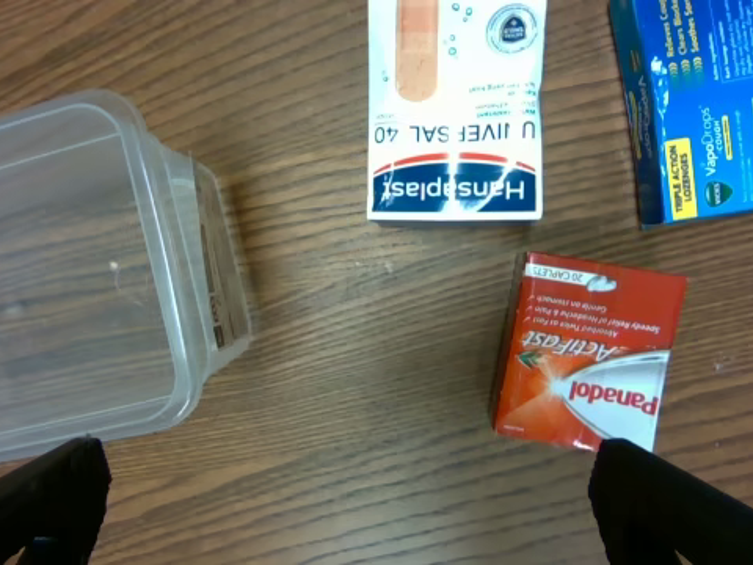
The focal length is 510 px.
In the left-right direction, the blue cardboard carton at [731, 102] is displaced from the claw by 17 cm right.
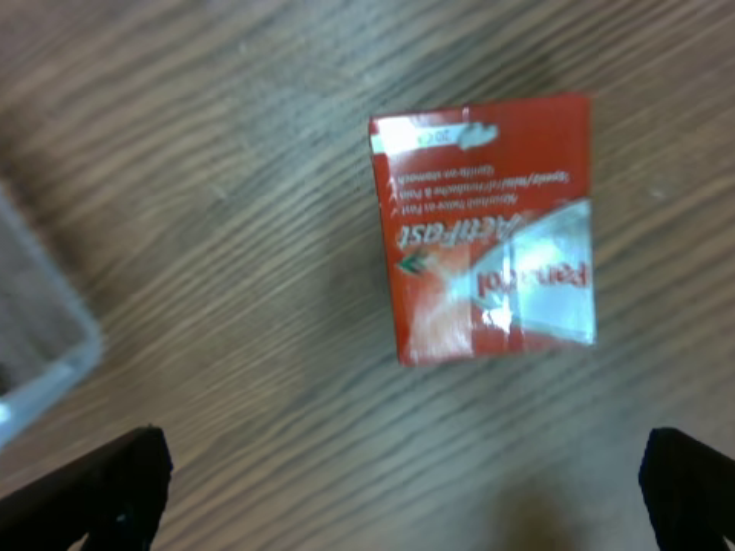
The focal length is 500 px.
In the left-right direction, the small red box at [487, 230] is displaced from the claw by 3 cm right.
